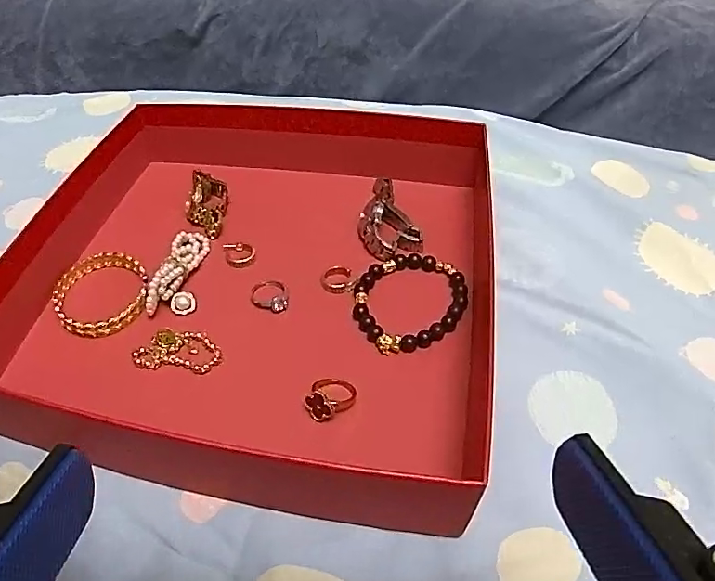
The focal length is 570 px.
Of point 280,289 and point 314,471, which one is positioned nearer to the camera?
point 314,471

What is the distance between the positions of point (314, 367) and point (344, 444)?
44mm

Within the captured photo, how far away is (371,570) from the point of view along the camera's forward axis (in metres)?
0.200

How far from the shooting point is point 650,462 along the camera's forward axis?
0.230 m

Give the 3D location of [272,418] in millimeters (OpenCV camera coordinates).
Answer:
(-38, 57, 250)

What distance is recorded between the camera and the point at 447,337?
28.3cm

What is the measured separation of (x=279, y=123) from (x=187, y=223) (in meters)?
0.091

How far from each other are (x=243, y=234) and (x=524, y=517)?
225 mm

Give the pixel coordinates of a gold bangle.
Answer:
(100, 293)

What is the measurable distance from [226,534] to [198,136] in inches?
10.76

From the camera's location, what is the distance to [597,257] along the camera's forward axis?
32.8 centimetres

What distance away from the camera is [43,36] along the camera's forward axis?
2.861 feet

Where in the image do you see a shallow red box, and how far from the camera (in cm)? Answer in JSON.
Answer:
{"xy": [226, 454], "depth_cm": 19.0}

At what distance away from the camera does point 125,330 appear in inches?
11.13

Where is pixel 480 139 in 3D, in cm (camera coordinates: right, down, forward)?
(8.0, -9.6, 35.3)

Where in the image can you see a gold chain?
(179,354)

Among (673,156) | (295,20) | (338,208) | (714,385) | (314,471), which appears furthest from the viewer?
(295,20)

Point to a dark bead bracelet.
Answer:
(411,301)

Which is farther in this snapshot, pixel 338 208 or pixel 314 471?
pixel 338 208

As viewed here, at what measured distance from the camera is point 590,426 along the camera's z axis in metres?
0.246

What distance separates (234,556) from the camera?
0.202 metres

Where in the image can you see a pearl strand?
(176,268)
